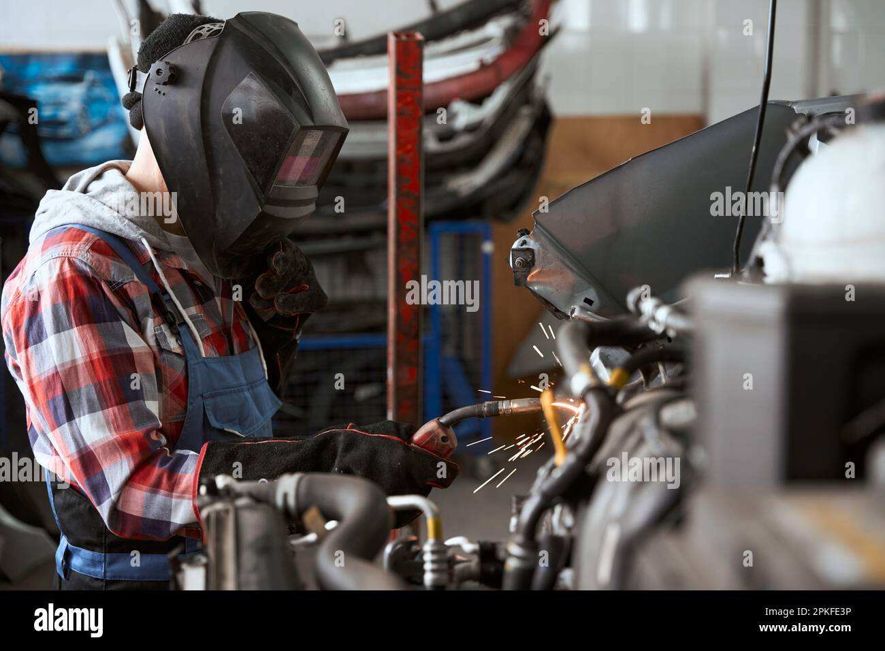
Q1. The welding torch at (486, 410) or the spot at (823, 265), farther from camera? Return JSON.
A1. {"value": "welding torch at (486, 410)"}

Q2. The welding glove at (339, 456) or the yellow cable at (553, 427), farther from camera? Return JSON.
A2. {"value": "welding glove"}

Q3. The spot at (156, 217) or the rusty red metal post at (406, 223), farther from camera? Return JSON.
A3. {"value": "rusty red metal post at (406, 223)"}

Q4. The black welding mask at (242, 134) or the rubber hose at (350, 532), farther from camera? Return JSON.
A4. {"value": "black welding mask"}

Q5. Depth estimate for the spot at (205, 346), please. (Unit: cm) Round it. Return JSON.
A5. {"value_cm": 163}

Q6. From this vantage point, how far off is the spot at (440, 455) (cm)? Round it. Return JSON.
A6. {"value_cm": 149}

